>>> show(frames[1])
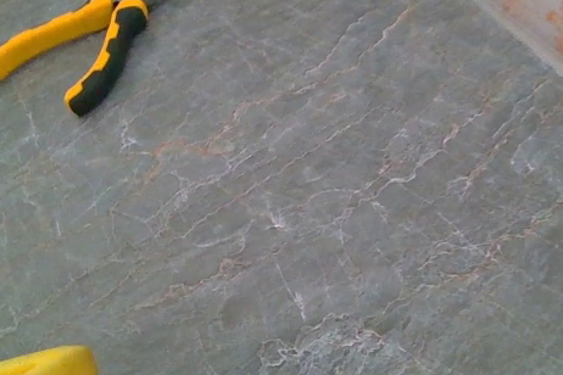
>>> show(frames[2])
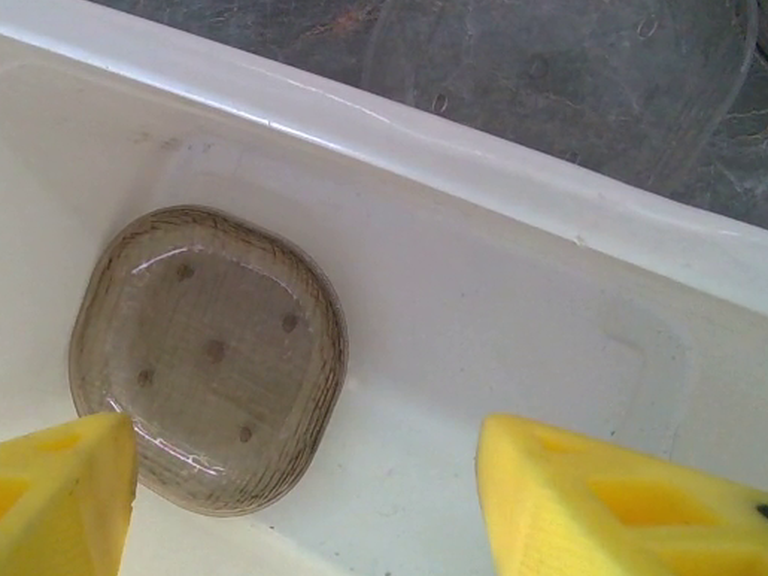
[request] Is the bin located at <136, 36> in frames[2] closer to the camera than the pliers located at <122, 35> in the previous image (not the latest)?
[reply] yes
